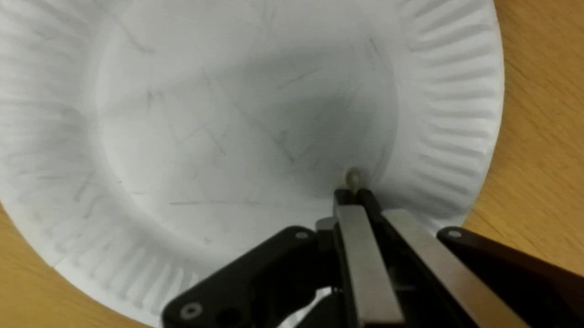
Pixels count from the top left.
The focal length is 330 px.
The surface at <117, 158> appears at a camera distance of 17 centimeters.
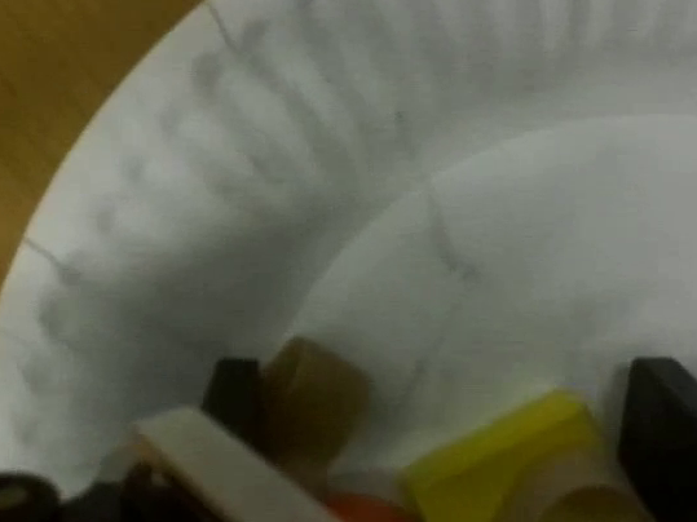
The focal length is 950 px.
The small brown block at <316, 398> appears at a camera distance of 16 centimeters.
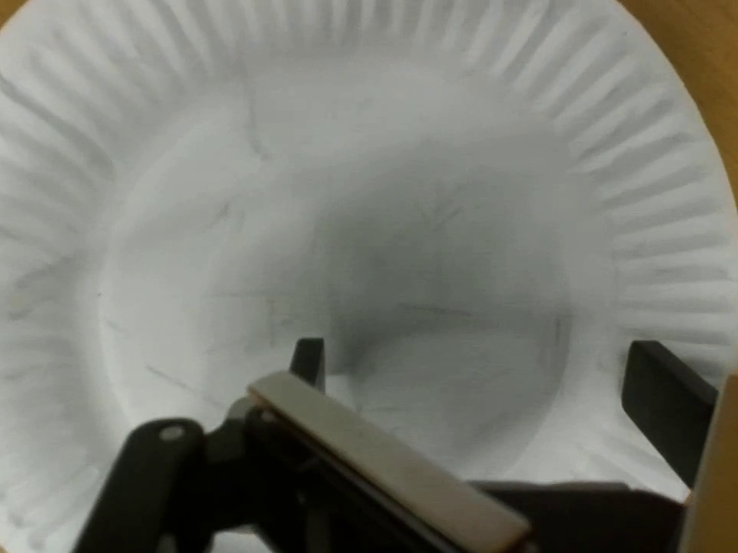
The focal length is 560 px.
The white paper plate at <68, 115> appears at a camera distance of 16 centimeters.
